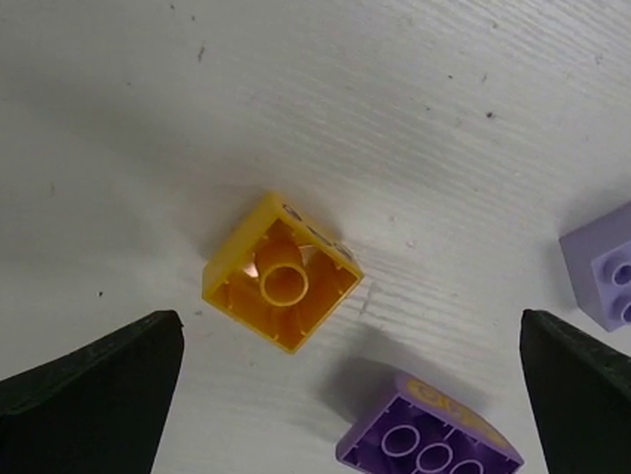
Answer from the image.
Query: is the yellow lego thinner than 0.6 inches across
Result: no
